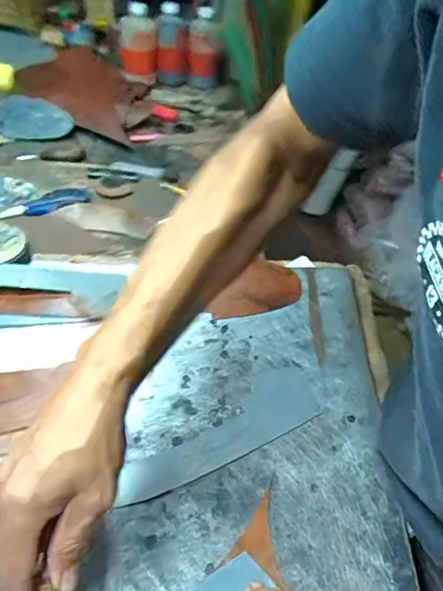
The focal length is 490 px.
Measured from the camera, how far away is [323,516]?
0.38 meters

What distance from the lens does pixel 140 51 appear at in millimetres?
1056

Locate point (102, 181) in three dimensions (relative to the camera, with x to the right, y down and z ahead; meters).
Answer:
(-0.183, -0.175, 0.755)

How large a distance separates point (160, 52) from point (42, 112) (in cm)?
31.5

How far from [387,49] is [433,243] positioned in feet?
0.35

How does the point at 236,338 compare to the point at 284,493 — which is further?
the point at 236,338

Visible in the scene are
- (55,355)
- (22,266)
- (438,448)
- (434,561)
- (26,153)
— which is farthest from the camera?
(26,153)

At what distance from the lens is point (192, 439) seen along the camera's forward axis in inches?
16.83

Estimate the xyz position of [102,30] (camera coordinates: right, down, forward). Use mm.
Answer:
(-267, -592, 1109)

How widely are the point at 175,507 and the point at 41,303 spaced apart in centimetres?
26.7

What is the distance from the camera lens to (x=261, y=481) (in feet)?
1.32

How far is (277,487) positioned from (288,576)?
6.7 cm

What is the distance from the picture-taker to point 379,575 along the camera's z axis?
0.35 meters

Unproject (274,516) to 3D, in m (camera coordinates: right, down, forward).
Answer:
(0.042, 0.176, 0.383)

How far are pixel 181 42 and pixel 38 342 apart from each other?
0.85 m

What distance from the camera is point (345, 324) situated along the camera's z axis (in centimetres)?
52.6

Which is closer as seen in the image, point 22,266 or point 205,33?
point 22,266

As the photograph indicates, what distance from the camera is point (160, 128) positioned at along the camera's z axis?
37.55 inches

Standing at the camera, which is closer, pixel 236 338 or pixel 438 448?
pixel 438 448

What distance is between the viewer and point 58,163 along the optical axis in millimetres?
806

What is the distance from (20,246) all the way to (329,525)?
43.5 cm

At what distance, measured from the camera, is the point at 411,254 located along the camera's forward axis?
1.74 metres

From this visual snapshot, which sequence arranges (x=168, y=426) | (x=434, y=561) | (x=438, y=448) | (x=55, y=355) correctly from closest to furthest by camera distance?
(x=438, y=448), (x=434, y=561), (x=168, y=426), (x=55, y=355)
